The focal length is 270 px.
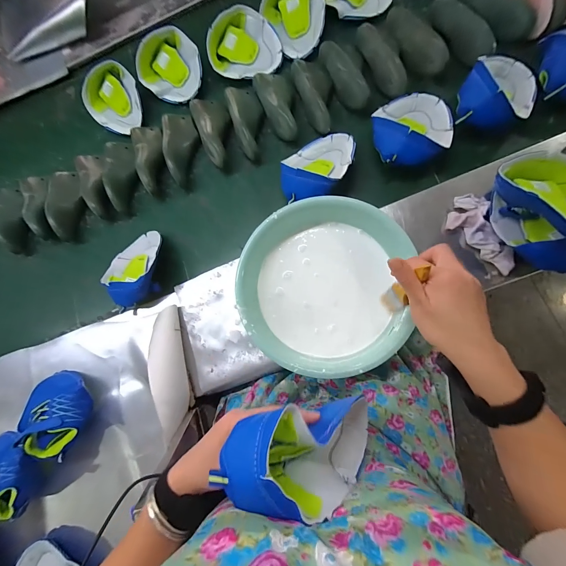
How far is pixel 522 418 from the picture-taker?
0.26 metres

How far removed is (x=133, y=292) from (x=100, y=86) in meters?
0.61

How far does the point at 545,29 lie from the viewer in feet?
1.96

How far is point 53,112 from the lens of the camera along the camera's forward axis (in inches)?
33.16

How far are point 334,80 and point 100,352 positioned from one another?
0.84 metres

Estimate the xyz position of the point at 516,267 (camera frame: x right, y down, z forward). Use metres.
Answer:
(0.448, -0.030, 0.528)

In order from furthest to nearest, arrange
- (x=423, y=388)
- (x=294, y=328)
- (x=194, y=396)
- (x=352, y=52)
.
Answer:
(x=352, y=52), (x=194, y=396), (x=294, y=328), (x=423, y=388)

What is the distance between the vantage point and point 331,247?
53.2 cm

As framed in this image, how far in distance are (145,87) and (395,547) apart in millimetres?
1010

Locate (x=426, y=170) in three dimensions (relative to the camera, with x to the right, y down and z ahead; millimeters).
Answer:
(319, -248, 609)

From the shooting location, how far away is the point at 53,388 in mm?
587

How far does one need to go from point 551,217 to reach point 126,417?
2.846 feet

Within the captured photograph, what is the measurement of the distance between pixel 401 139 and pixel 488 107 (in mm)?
175

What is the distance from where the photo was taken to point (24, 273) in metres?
0.73

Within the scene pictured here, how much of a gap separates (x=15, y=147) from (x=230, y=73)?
699 mm

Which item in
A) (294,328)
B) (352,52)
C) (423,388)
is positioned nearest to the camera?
(423,388)

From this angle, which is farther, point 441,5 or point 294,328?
point 441,5

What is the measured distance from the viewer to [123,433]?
58.4 centimetres

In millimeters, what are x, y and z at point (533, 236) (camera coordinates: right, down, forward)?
(466, -86, 511)

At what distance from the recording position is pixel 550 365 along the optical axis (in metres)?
1.14

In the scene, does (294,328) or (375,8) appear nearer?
(294,328)

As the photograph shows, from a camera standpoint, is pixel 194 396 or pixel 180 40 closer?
pixel 194 396

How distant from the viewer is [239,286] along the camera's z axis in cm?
49.7
